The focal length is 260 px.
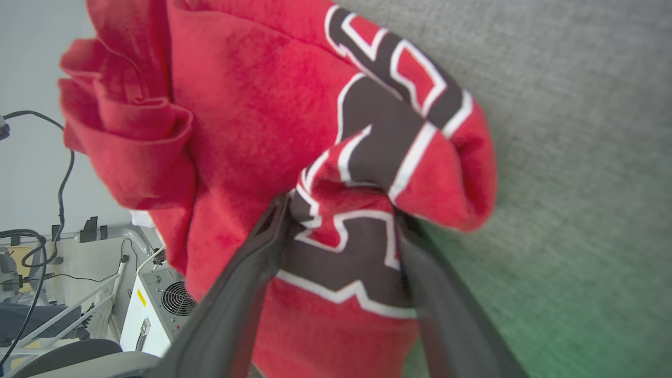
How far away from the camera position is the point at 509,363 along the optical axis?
5.1cm

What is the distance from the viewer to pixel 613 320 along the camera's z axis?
58 millimetres
